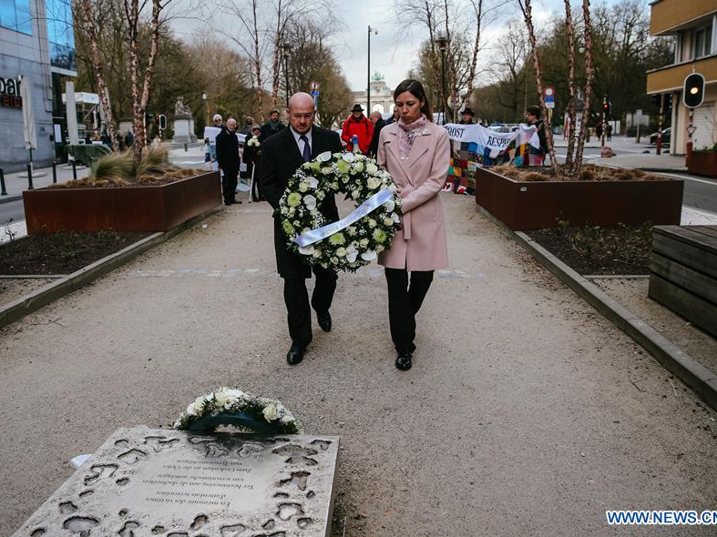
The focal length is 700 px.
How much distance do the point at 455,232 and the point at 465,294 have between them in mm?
4296

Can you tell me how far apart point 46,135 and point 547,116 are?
2942 centimetres

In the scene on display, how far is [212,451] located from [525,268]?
6.32 meters

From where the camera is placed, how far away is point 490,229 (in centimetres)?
1214

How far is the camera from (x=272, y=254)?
404 inches

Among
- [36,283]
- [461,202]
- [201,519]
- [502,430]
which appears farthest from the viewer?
[461,202]

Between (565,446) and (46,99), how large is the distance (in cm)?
3747

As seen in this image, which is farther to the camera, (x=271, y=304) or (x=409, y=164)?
(x=271, y=304)

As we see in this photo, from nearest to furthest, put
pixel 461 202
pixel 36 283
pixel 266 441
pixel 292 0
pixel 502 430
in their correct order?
pixel 266 441 < pixel 502 430 < pixel 36 283 < pixel 461 202 < pixel 292 0

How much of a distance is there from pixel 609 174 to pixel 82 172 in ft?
85.2

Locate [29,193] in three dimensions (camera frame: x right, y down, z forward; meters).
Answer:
(-5.32, -1.21, 11.11)

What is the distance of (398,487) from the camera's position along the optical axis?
3.66m

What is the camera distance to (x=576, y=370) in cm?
533

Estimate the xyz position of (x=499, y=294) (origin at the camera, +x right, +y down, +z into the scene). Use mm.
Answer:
(1556, 286, 7721)

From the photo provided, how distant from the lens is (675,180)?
35.6 ft

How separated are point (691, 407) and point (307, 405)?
8.34 ft

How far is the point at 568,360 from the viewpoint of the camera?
5.56m

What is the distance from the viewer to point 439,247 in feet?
17.3

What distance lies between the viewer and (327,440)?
3.50 metres

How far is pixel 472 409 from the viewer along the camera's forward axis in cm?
465

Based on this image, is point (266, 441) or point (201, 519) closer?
point (201, 519)

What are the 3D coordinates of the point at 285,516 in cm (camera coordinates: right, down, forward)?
(-31, 104, 290)

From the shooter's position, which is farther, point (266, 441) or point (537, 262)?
point (537, 262)
